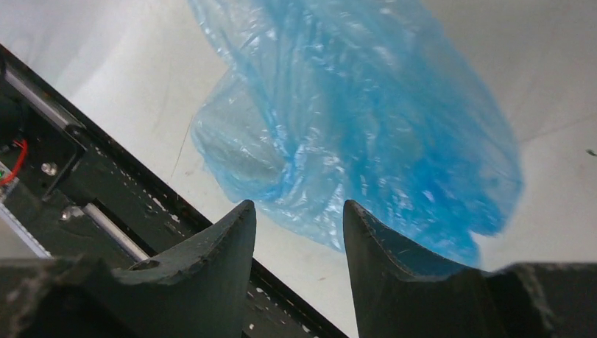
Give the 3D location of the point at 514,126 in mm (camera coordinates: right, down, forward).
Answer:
(190, -38, 276)

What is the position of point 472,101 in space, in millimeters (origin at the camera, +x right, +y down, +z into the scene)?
(158, -61, 286)

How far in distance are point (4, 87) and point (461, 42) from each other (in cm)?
51.1

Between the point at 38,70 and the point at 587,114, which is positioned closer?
the point at 587,114

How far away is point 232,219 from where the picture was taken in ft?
0.380

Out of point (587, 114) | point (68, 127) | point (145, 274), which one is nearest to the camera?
point (145, 274)

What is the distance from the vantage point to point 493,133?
0.914 ft

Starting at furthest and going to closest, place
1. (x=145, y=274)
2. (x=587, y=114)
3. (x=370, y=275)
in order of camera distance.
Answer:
(x=587, y=114), (x=370, y=275), (x=145, y=274)

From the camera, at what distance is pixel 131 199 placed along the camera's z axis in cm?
33.3

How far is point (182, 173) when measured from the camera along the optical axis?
32.8cm

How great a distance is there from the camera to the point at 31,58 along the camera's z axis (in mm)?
386

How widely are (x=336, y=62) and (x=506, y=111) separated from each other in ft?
0.530

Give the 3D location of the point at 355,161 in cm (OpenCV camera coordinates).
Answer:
(5.3, -0.7, 29.6)

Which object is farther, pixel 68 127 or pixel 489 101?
pixel 68 127

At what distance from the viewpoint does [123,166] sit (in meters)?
0.342

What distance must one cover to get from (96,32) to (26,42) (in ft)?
0.325

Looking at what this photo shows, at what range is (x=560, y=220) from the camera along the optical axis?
0.260m

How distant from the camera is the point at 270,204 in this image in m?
0.306

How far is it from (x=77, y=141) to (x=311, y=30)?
28.6cm

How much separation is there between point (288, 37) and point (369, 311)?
296mm

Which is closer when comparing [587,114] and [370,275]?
[370,275]

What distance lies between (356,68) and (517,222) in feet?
0.647

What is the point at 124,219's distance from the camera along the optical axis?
33.1 cm
